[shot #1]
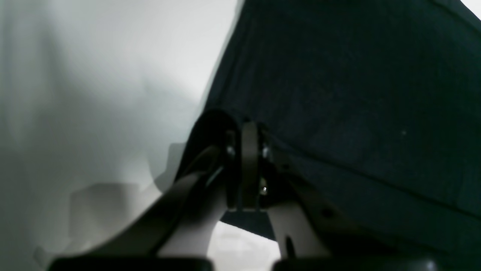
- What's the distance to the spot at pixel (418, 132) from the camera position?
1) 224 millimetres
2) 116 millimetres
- 1)
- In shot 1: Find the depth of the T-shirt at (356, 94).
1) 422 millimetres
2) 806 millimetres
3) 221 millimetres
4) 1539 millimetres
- 3)
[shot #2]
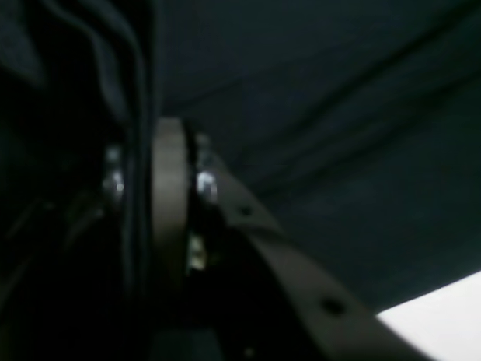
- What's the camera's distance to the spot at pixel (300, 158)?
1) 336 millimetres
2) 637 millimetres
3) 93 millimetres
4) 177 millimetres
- 4)
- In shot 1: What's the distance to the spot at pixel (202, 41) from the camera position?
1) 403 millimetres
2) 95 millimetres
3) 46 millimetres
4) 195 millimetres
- 4)
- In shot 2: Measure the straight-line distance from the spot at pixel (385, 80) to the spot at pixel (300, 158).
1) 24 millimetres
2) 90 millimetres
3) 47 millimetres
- 3)
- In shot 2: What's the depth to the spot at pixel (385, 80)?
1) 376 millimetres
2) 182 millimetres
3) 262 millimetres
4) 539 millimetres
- 2)
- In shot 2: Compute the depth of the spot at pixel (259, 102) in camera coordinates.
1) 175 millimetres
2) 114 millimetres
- 1)
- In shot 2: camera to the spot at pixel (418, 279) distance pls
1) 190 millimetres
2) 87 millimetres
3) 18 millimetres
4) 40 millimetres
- 1)
